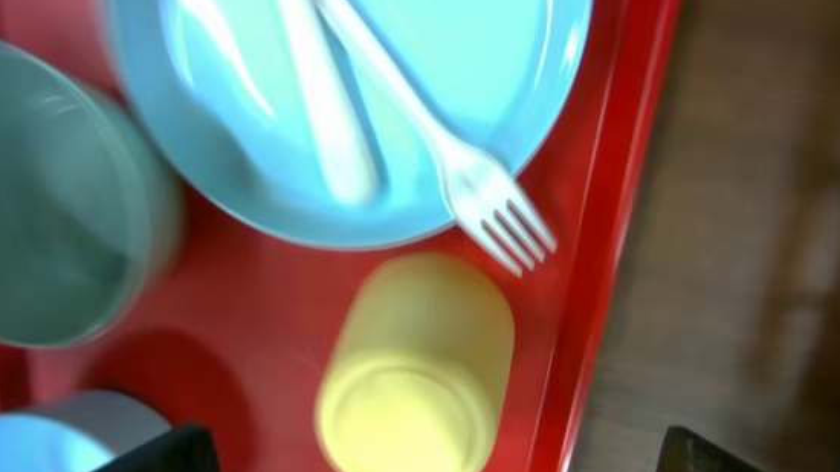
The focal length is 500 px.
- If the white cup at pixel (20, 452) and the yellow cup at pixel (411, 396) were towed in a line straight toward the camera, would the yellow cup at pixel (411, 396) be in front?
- yes
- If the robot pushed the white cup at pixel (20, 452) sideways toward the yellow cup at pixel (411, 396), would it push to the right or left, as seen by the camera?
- right
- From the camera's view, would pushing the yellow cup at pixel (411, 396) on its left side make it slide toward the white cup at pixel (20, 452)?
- no
